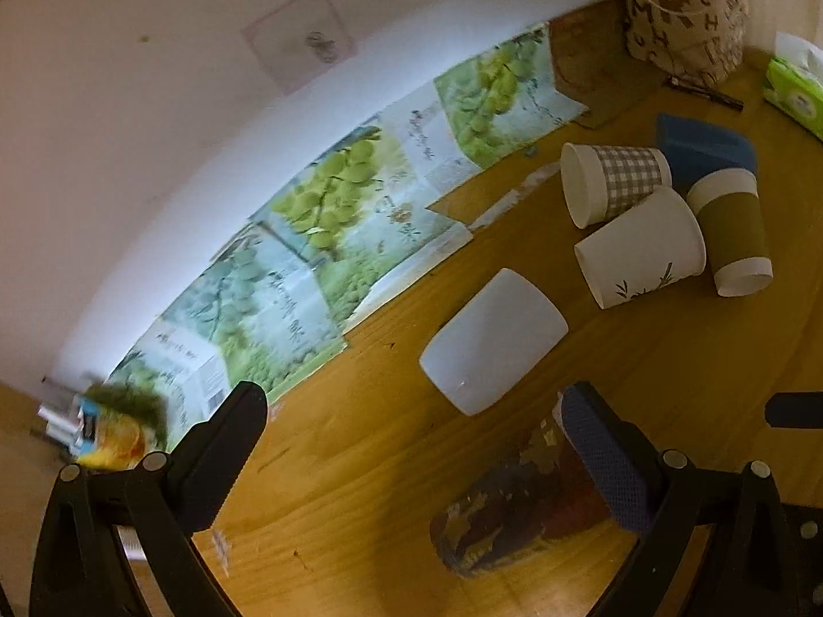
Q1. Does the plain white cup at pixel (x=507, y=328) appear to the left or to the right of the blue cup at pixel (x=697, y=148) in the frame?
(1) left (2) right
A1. 1

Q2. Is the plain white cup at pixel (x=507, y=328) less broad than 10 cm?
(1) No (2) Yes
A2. 2

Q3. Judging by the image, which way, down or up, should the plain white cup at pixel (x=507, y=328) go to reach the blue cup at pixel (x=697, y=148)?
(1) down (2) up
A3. 2

